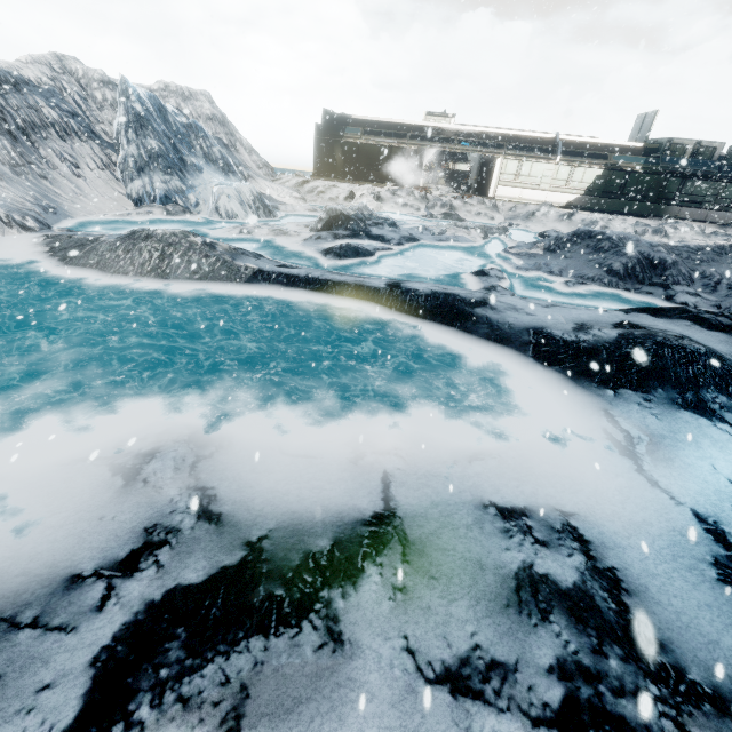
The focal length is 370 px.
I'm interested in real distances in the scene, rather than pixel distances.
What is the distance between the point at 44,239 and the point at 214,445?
37.0 feet

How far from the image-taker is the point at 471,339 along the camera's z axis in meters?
7.95

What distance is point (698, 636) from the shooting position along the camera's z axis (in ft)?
9.73

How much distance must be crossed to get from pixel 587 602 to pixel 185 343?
7.19m

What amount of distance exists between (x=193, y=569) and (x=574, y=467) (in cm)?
464

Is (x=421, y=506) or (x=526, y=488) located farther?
(x=526, y=488)

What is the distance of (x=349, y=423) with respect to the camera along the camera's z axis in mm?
5355

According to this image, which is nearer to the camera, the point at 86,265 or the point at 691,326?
the point at 691,326

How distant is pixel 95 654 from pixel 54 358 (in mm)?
5553

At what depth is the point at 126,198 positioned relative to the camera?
16.8m

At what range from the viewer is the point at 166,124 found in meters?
19.2

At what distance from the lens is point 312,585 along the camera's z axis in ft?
9.73

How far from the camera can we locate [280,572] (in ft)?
10.2

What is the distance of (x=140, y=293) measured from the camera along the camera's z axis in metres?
8.81

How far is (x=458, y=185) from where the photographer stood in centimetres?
3419

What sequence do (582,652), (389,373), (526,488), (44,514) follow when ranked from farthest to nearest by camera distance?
(389,373) → (526,488) → (44,514) → (582,652)

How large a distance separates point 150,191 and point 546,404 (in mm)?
18815

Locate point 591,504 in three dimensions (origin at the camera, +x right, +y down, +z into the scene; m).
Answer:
(2.66, 1.64, 4.31)

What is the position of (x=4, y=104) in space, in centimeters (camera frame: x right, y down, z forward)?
(-1417, -1023, 1433)

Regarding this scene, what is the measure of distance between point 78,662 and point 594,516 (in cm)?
482

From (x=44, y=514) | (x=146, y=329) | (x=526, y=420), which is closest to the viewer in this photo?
(x=44, y=514)

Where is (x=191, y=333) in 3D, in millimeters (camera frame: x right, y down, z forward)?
(-3597, -672, 7547)

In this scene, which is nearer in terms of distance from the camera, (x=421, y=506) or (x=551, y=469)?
(x=421, y=506)
